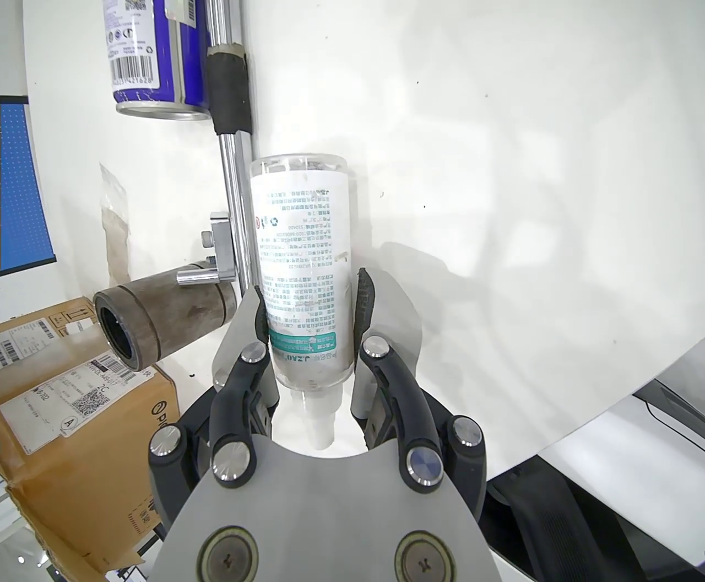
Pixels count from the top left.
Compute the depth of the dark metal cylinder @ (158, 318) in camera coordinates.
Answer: 14.7 cm
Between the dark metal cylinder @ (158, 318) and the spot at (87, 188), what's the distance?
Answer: 22.7 cm
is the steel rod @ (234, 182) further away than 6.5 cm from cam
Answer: Yes
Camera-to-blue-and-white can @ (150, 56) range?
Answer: 10.3 cm
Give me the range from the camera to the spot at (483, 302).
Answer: 10.0 cm
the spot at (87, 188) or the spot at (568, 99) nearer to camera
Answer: The spot at (568, 99)
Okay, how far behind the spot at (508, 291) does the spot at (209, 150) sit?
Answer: 5.8 cm
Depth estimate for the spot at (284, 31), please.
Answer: 10.5 cm
